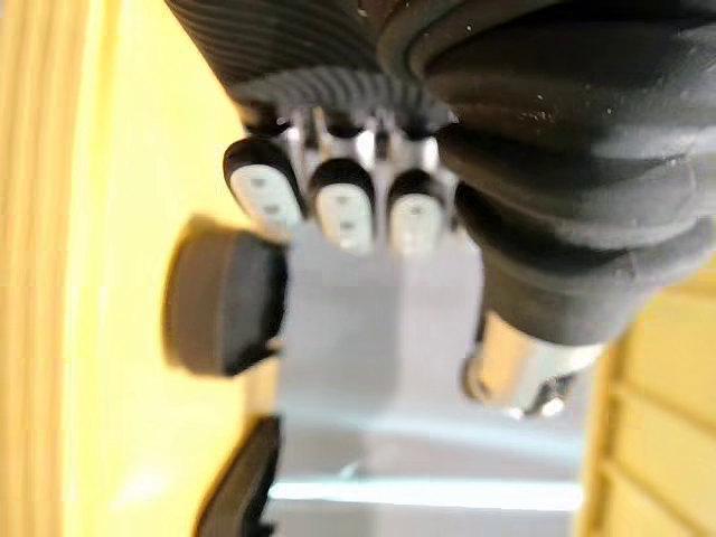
the point at [593, 257] depth value: 6.2 centimeters
the point at [593, 257] to the point at [356, 59] dist: 6.3 centimeters
d(the point at [40, 215], the point at [376, 30]): 20.2 centimeters
